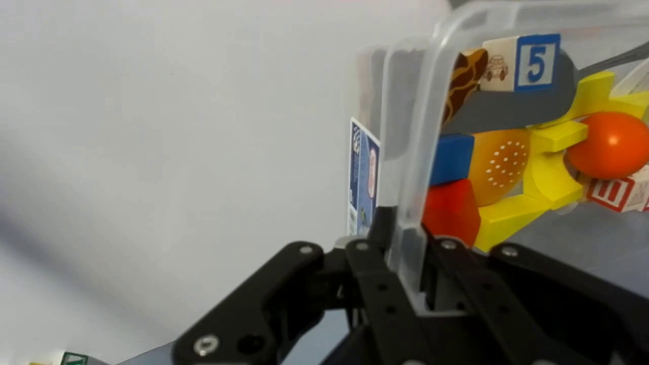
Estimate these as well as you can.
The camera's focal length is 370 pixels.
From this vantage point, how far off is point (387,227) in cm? Roughly 14.4 centimeters
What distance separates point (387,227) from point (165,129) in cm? Roughly 24.0 centimeters
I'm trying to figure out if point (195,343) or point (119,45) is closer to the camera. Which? Point (195,343)
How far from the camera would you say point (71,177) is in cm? Roughly 32.1 centimeters
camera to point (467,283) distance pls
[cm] Roughly 9.8 centimeters
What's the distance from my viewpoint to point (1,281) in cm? Roughly 37.7 centimeters
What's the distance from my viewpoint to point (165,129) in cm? Roughly 31.3 centimeters
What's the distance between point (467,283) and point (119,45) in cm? Roughly 27.9 centimeters
